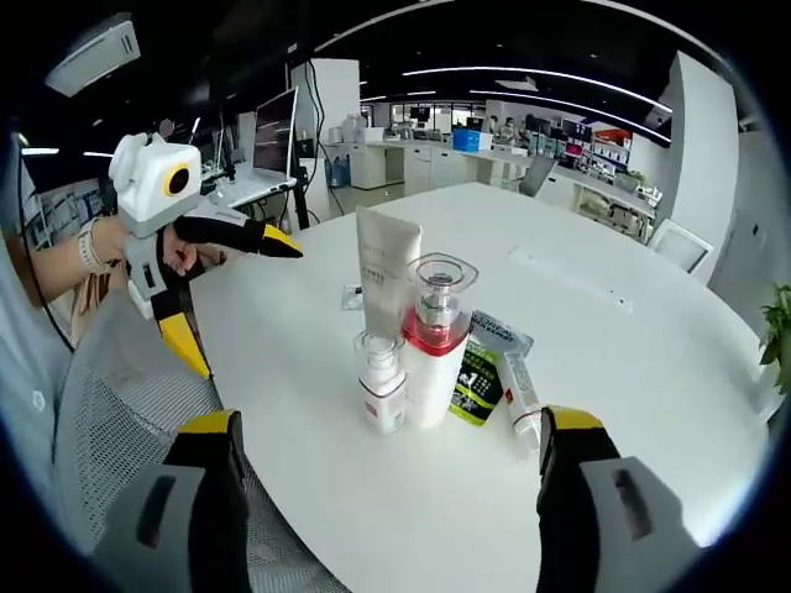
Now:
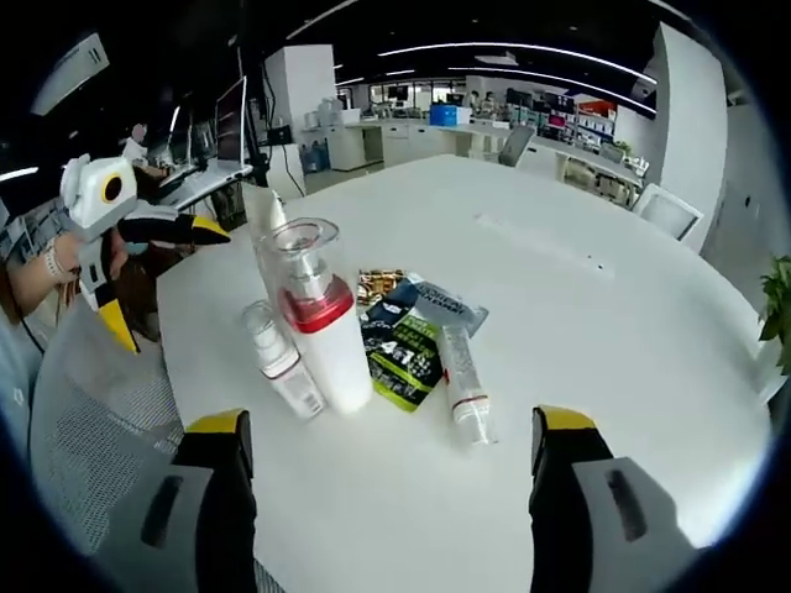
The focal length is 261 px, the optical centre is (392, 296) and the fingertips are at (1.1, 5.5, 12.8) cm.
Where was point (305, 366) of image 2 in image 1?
[406, 386]
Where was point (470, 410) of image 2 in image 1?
[529, 423]
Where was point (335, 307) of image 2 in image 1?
[460, 334]
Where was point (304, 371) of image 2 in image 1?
[404, 390]
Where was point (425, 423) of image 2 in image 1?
[491, 435]
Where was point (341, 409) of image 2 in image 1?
[421, 424]
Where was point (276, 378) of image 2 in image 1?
[384, 397]
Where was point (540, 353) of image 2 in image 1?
[577, 377]
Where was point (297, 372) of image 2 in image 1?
[400, 391]
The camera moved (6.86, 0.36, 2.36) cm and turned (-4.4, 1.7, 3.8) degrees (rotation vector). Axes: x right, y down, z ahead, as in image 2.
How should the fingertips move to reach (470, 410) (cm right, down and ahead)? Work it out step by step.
Same point in image 1: (529, 423)
Lens distortion: too large to triangulate
Depth by eye ≈ 18.1 cm
Right of the camera ≈ 6.0 cm
Down from the camera ≈ 8.8 cm
From the fingertips = (right, down, depth) − fingertips = (6.0, 8.8, 18.1) − (1.1, 5.5, 12.8) = (4.9, 3.3, 5.3) cm
If I closed now, would that point be between the fingertips? no
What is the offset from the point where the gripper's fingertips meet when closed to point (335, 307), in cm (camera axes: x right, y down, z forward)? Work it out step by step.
Same point in image 1: (460, 334)
Lens distortion: small
Corrected for the turn = (460, 334) rotated by (4.4, -1.7, -3.8) degrees = (453, 309)
Parallax in x = 453 − 335 = 118 px
Pixels from centre = 453 − 392 = 61 px
Depth = (focal length × move right − pixels from centre × move ahead) ÷ parallax = (261 × 6.86 − 61 × 2.36) ÷ 118 = (1790.46 − 143.96) ÷ 118 = 1646.5 ÷ 118 = 14.0 cm
Right of the camera = (x − centre x) × depth ÷ focal length = (335 − 392) × 14.0 ÷ 261 = -3.1 cm
Down from the camera = (y − centre y) × depth ÷ focal length = (307 − 296) × 14.0 ÷ 261 = 0.6 cm
From the fingertips = (right, down, depth) − fingertips = (-3.1, 0.6, 14.0) − (1.1, 5.5, 12.8) = (-4.2, -4.9, 1.2) cm
If I closed now, would that point be between the fingertips? no
